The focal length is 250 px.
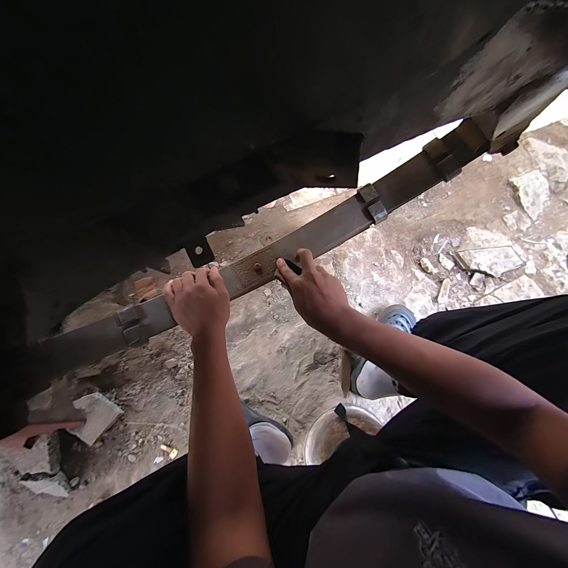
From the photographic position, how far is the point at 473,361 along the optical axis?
0.320 meters

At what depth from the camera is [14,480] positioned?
64.4 centimetres

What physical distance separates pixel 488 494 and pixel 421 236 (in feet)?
2.170

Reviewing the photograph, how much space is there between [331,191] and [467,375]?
666mm

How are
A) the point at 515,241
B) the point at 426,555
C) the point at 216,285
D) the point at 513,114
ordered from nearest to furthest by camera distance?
the point at 426,555, the point at 513,114, the point at 216,285, the point at 515,241

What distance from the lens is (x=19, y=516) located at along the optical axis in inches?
24.90

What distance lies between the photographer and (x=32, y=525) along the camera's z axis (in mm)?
628

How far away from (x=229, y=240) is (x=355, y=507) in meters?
0.670

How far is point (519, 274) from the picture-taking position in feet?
2.604

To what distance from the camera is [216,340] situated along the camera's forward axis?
0.426 meters

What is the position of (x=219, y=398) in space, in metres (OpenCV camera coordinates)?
(-0.095, 0.168, 0.371)

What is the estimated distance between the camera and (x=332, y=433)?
587 mm

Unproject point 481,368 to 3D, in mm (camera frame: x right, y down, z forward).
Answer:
(244, 105, 313)

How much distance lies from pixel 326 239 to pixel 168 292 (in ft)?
1.053

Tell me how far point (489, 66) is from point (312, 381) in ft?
2.239

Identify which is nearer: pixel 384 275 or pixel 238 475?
pixel 238 475

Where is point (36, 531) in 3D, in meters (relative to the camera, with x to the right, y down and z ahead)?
(-0.609, 0.610, 0.624)

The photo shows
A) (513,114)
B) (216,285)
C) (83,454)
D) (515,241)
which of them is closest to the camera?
(513,114)

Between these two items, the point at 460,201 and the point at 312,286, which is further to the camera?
the point at 460,201

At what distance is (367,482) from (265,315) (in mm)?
448

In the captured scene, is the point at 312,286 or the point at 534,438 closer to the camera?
the point at 534,438

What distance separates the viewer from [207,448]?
32.3 centimetres

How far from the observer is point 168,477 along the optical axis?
341mm
